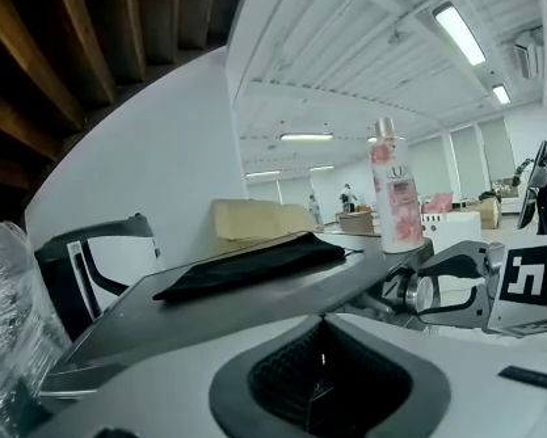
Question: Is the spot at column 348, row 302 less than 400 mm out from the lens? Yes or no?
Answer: yes

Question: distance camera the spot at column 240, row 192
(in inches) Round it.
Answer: I'd estimate 65 in.

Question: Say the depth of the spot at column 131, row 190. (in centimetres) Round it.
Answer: It's about 130 cm away.

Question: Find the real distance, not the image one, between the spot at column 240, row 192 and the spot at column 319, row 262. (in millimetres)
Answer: I get 1397 mm.

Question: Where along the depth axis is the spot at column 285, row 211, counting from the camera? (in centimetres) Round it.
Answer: About 115 cm.

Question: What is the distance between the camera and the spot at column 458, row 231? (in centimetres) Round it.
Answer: About 216 cm from the camera.

